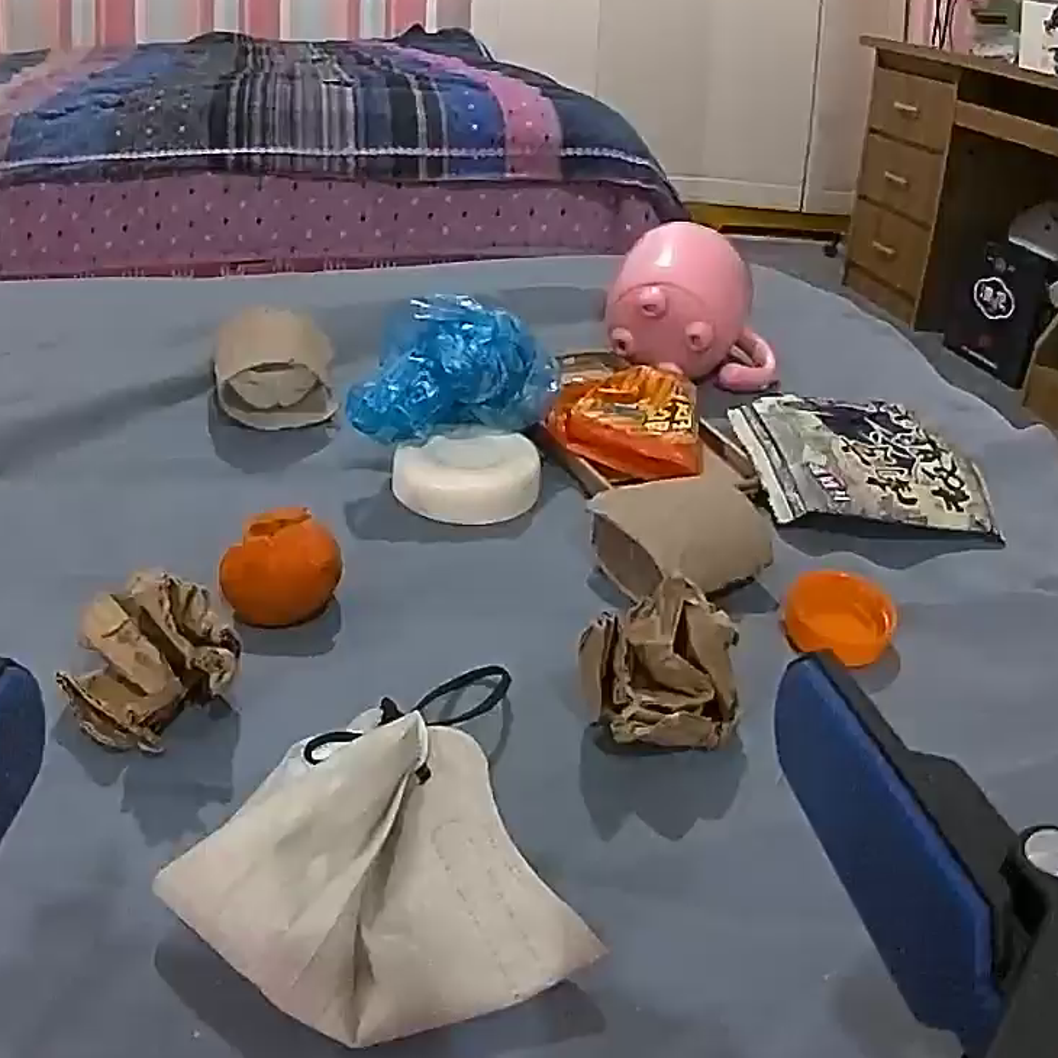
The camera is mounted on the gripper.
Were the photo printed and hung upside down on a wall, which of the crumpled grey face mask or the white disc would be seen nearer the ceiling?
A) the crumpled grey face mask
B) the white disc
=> A
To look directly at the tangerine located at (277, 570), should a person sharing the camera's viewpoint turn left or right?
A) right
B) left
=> B
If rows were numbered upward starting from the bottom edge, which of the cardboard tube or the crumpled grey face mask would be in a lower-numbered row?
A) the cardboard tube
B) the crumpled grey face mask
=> B
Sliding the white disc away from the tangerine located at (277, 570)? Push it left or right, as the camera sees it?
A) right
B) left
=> A
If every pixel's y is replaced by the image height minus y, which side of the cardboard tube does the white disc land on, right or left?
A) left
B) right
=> A
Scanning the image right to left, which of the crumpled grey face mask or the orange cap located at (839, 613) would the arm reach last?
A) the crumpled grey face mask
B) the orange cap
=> A
